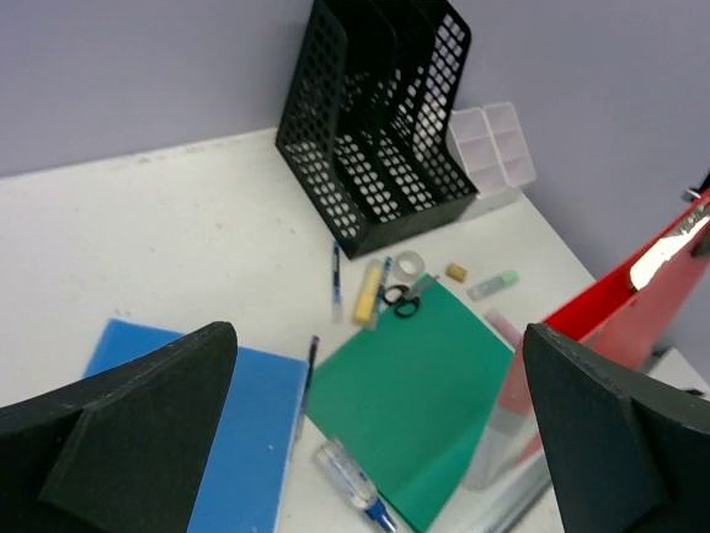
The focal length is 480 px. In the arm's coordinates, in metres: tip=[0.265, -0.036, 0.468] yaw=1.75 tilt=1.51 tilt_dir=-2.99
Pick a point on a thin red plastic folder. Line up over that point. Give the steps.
Thin red plastic folder: pixel (619, 320)
Where the gripper would land: (219, 531)
Gap right in the picture ~ 0.161 m
Gap up in the picture ~ 0.063 m
Picture right, in the arm's axes = (cos(yaw), sin(yaw)) = (cos(1.75), sin(1.75)) = (-0.178, 0.984)
Picture up, in the arm's axes = (-sin(yaw), cos(yaw)) = (-0.984, -0.178)
Move = gap right * picture right + gap up * picture up = 0.161 * (-0.178, 0.984) + 0.063 * (-0.984, -0.178) = (-0.091, 0.147) m
Goal = tip + move = (0.265, -0.036) + (-0.091, 0.147) = (0.174, 0.111) m
Length of the move = sqrt((-0.091)**2 + 0.147**2) = 0.173 m
Lined up before the move (within 0.02 m)? 0.173 >= 0.02, so no
